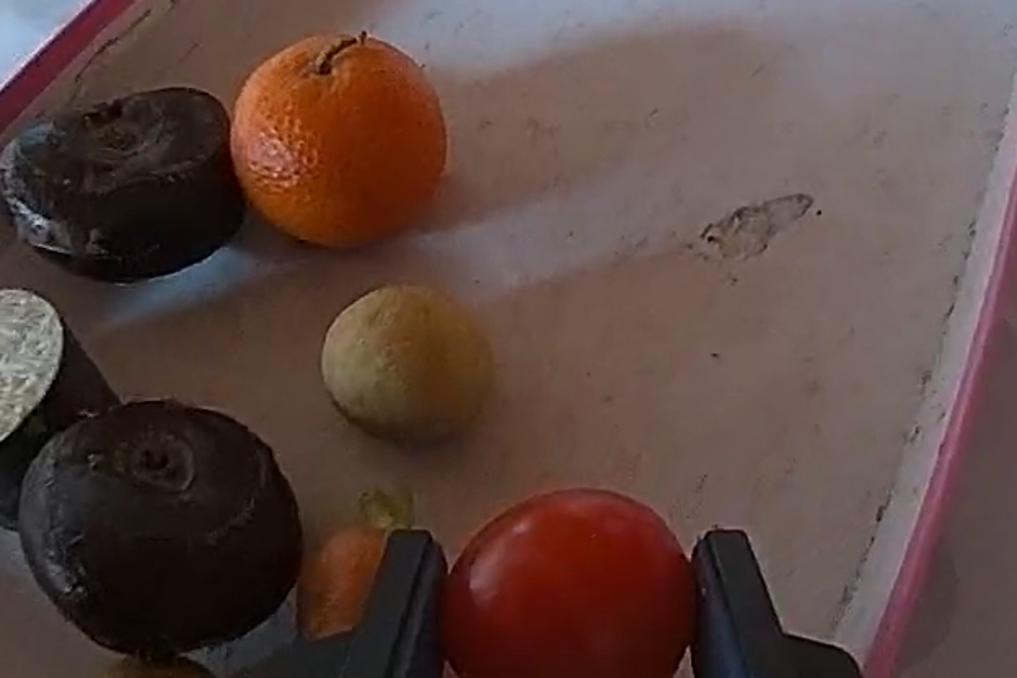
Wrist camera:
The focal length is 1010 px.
Prompt: From this photo, how wide is the orange near x=338, y=121?
(1) 8 centimeters (2) 4 centimeters
Response: 2

Prompt: How much distance lies between the red round fruit near x=572, y=598 and the orange near x=338, y=121, point to point?
(1) 9 centimeters (2) 21 centimeters (3) 14 centimeters
Response: 1

Prompt: what depth is the red round fruit at
(1) 7 centimeters (2) 21 centimeters (3) 15 centimeters (4) 10 centimeters
Response: 4

